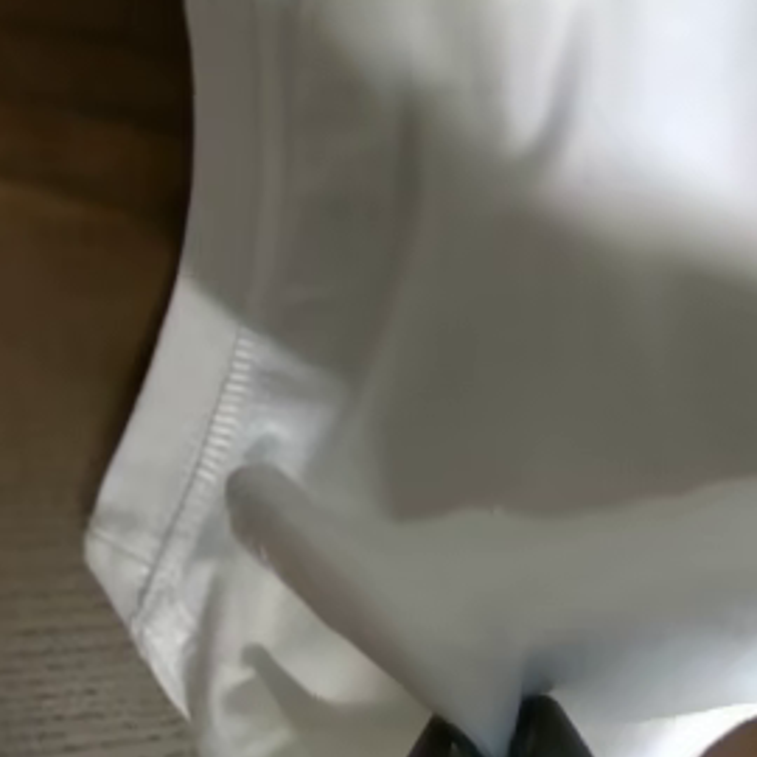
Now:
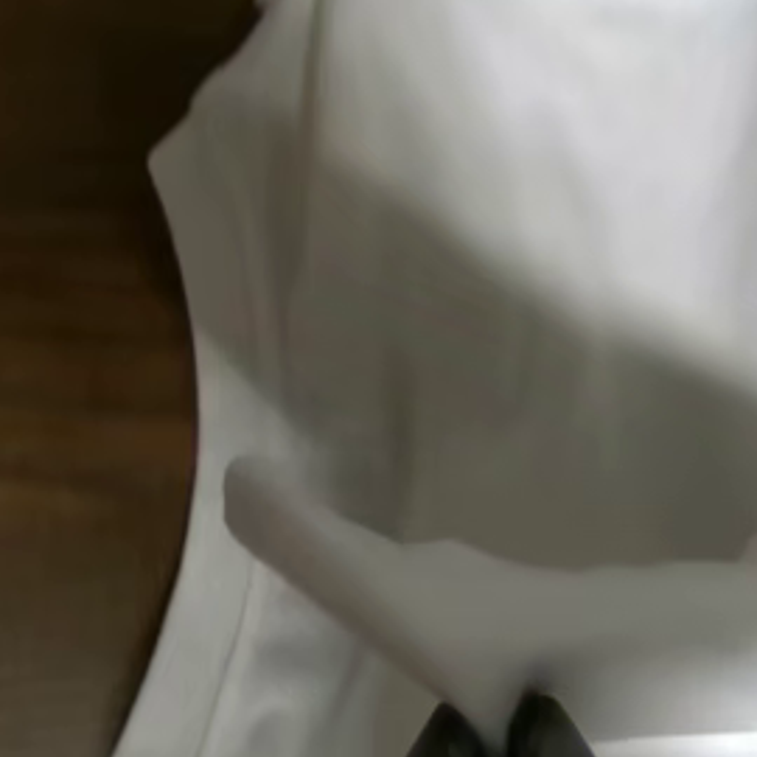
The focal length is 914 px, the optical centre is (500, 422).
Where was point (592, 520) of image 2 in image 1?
[600, 273]
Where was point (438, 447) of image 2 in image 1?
[445, 183]
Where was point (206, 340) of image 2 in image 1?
[203, 48]
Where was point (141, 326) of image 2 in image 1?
[134, 26]
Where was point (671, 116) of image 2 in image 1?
out of view
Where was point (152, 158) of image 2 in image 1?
out of view
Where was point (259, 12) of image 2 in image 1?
out of view
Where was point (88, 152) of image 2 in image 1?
out of view
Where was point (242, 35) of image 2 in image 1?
out of view
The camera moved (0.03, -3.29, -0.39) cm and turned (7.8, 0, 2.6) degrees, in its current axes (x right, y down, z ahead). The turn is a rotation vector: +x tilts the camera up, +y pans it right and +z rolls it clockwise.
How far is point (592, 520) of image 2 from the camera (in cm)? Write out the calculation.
Match in image 1: (600, 273)
Lens distortion: small
Corrected for the turn = (600, 273) rotated by (-7.8, 0, -2.6) degrees = (595, 394)
Parallax in y = 394 - 520 = -126 px
Pixels from centre = 394 - 422 = -28 px
Depth = (focal length * move down - pixels from centre * move ahead) / parallax = (914 * (-3.29) - (-28) * (-0.39)) / (-126) = (-3007.06 - 10.92) / (-126) = -3017.98 / (-126) = 24.0 cm
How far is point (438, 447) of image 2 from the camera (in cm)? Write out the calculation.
Match in image 1: (445, 183)
Lens distortion: small
Corrected for the turn = (445, 183) rotated by (-7.8, 0, -2.6) degrees = (439, 315)
Parallax in y = 315 - 447 = -132 px
Pixels from centre = 315 - 422 = -107 px
Depth = (focal length * move down - pixels from centre * move ahead) / parallax = (914 * (-3.29) - (-107) * (-0.39)) / (-132) = (-3007.06 - 41.73) / (-132) = -3048.79 / (-132) = 23.1 cm
